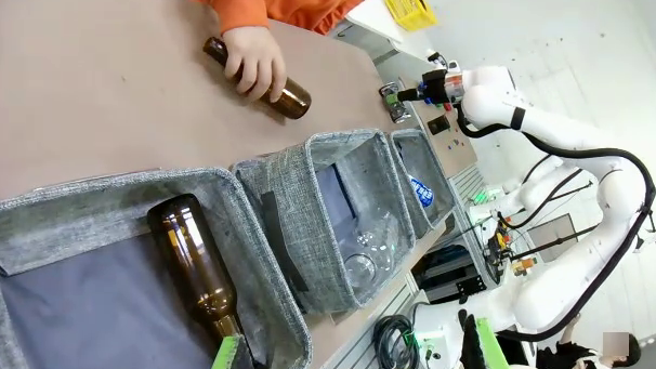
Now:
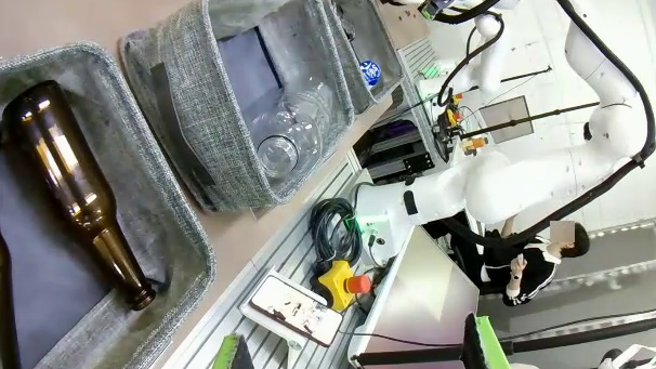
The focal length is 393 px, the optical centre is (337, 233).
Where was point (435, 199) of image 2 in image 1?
[487, 314]
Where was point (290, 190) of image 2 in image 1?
[367, 299]
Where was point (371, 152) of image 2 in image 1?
[425, 276]
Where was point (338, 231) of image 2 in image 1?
[398, 345]
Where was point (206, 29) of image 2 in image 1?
[309, 169]
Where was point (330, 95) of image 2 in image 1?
[396, 223]
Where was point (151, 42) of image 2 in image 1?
[260, 173]
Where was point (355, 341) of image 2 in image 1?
out of view
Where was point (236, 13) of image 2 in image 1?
[323, 153]
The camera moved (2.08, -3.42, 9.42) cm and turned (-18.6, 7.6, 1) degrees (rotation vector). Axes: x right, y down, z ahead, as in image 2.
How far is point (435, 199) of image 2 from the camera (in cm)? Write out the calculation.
In image 1: (487, 314)
Lens distortion: too large to triangulate
Estimated depth ≈ 87.4 cm
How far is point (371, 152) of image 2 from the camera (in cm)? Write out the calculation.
In image 1: (425, 276)
Lens distortion: small
With the camera's turn undone = (425, 276) rotated by (18.6, -7.6, -1) degrees = (372, 146)
Disparity in y = 146 - 152 = -6 px, too small to triangulate
Estimated depth ≈ 230.9 cm
